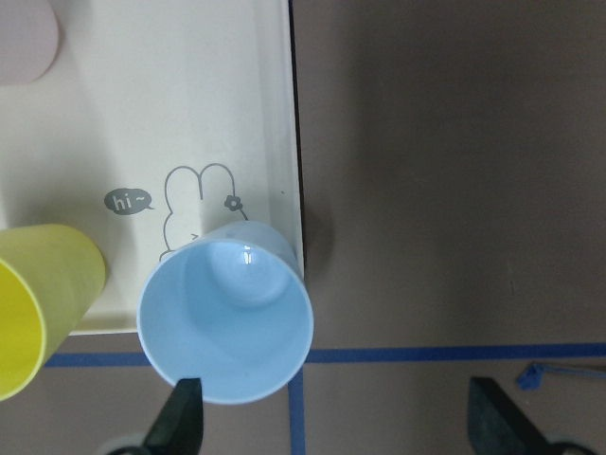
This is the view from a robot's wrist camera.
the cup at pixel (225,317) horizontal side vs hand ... Left
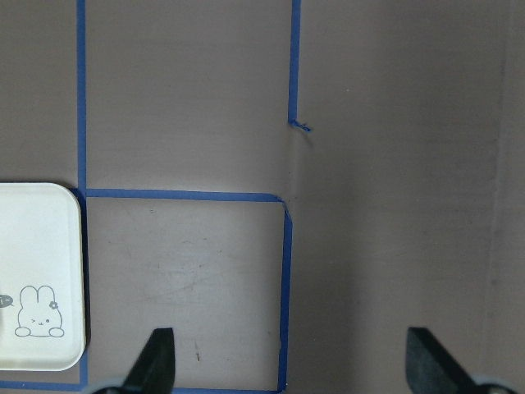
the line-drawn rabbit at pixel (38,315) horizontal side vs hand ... Left
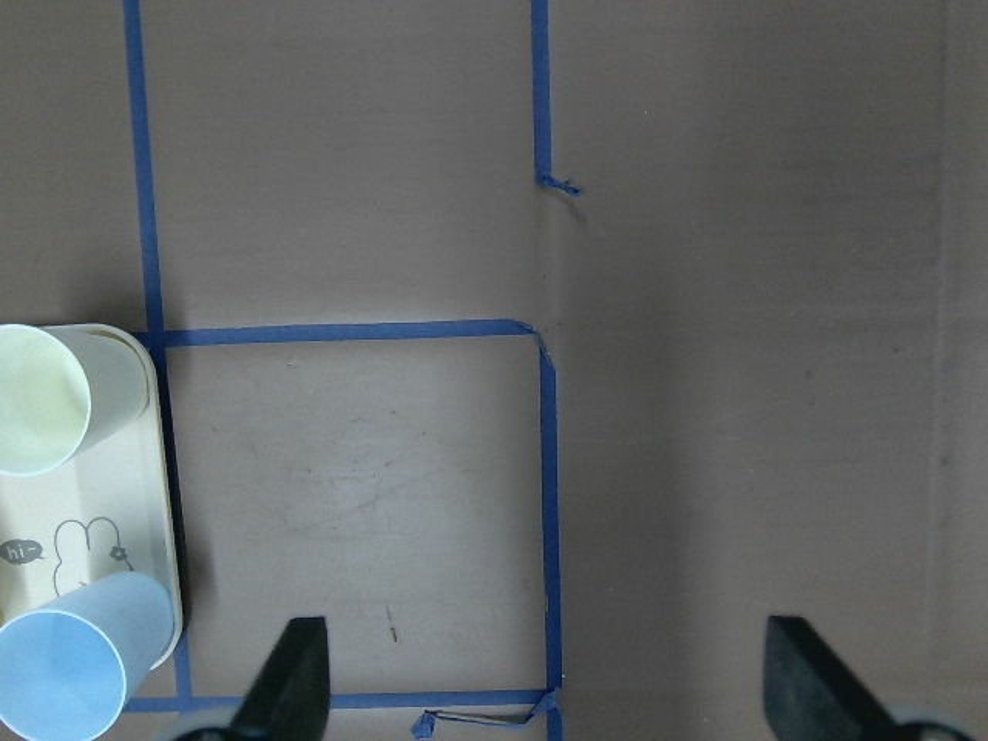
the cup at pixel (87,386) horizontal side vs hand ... Left
